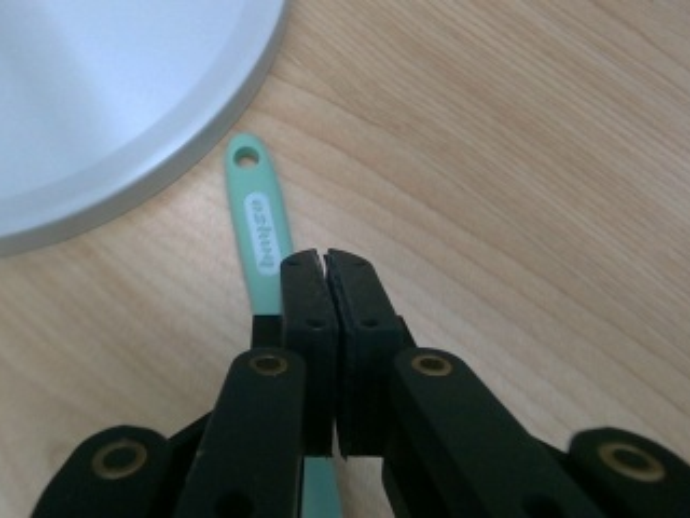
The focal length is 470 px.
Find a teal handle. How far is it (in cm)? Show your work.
Location: (253, 184)
Opposite edges: (236, 228), (285, 219)
Size in the image = √((285 − 236)² + (228 − 219)²) = 50 px
Actual size ≈ 1.4 cm
Distance = focal length × actual size / size in the image = 470 × 1.4 / 50 = 13.2 cm
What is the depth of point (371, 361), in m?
0.08
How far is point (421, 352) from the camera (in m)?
0.07
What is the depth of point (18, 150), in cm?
13.9
